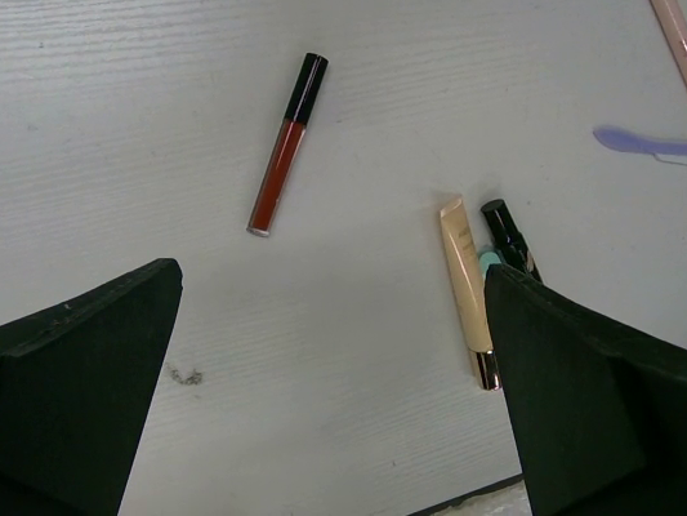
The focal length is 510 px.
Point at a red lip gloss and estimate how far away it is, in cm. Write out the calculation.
Position in the image: (303, 99)
Edges: (256, 233), (318, 55)
Apparent size = sqrt((318 - 256)**2 + (233 - 55)**2) = 188 px
Real size ~ 10.2 cm
Depth = focal length * real size / apparent size = 510 * 10.2 / 188 = 27.7 cm
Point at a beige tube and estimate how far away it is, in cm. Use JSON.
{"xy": [460, 250], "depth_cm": 30.4}
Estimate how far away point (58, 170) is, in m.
0.257
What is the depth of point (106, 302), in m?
0.106
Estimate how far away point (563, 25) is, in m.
0.316
